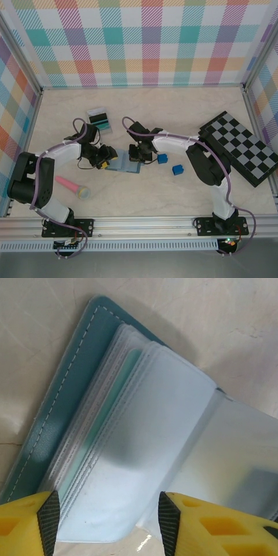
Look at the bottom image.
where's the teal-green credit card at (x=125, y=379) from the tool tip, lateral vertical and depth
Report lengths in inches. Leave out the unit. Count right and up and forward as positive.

[0.3, 1.8, 0.8]

